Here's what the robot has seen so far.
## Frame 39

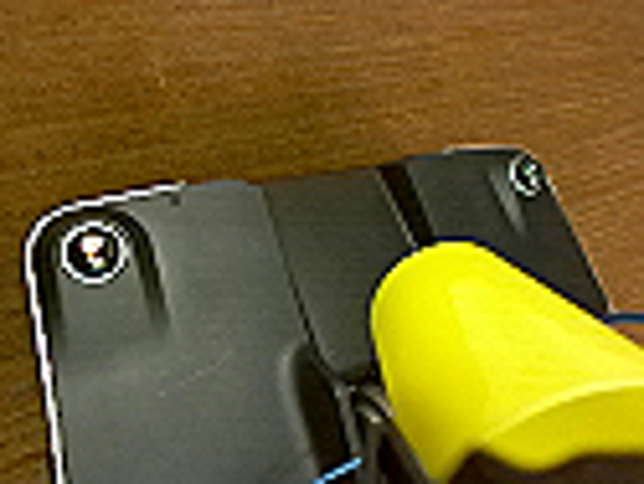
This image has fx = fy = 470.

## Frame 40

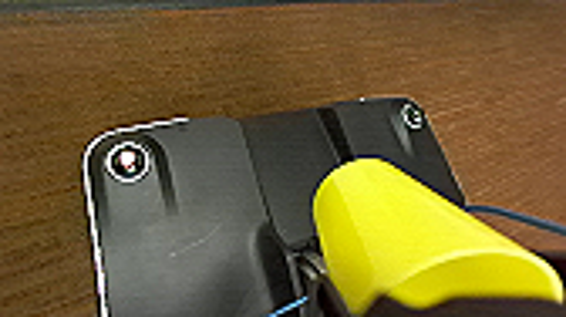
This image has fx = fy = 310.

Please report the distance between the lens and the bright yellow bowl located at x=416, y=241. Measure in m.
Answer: 0.123 metres
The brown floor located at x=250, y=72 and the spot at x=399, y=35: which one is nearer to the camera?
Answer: the brown floor located at x=250, y=72
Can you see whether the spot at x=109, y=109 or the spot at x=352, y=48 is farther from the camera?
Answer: the spot at x=352, y=48
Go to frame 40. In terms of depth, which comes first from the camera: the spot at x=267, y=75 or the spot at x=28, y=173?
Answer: the spot at x=28, y=173
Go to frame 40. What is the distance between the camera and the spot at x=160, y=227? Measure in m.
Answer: 0.414 metres
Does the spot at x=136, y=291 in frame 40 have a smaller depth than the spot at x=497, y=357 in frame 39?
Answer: no
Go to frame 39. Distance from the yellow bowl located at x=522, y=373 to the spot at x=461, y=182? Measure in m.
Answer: 0.518 metres
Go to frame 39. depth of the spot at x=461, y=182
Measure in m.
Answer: 0.609 metres
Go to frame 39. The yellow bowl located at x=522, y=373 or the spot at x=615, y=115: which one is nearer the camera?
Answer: the yellow bowl located at x=522, y=373
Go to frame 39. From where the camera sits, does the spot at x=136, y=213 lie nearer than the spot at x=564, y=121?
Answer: yes
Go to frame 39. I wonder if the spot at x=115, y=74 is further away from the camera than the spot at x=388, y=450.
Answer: yes
